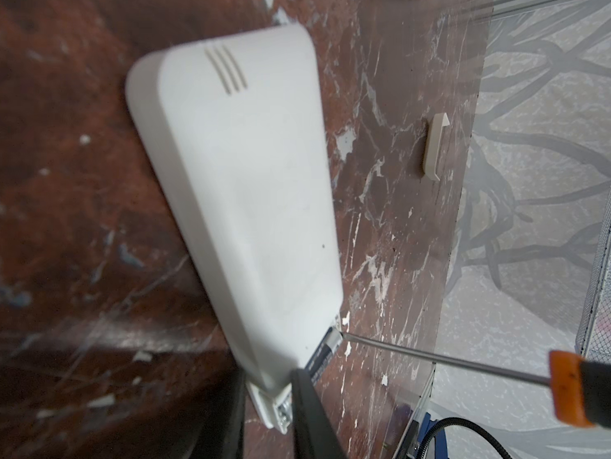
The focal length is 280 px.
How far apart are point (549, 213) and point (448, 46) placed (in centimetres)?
45.7

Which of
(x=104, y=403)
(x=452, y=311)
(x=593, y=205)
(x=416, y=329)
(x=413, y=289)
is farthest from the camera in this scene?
(x=452, y=311)

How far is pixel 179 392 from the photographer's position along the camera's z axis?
0.249 ft

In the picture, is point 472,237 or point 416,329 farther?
point 472,237

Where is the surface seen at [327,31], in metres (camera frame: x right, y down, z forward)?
(0.008, -0.075, 0.113)

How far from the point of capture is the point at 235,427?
7.0cm

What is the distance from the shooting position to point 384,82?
0.569 feet

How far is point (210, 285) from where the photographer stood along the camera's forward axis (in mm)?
74

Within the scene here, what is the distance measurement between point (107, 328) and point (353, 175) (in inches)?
5.14

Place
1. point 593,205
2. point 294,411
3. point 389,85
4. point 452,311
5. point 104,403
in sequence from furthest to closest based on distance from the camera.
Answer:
1. point 452,311
2. point 593,205
3. point 389,85
4. point 294,411
5. point 104,403

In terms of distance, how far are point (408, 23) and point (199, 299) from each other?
210mm

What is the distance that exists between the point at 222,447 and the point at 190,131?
64 mm

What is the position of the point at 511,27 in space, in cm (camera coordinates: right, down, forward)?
(41.0, -38.3, 62.0)

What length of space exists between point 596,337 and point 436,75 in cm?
47.2

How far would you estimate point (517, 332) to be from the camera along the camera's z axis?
622 millimetres

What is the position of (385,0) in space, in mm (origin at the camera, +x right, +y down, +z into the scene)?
(42, -117, 157)

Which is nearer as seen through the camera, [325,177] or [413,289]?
[325,177]

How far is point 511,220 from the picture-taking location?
62.6 centimetres

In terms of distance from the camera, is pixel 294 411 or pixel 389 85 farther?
pixel 389 85

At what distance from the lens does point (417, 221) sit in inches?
12.18

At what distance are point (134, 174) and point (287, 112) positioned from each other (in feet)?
0.13

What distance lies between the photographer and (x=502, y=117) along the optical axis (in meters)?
0.63

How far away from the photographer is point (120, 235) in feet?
0.18
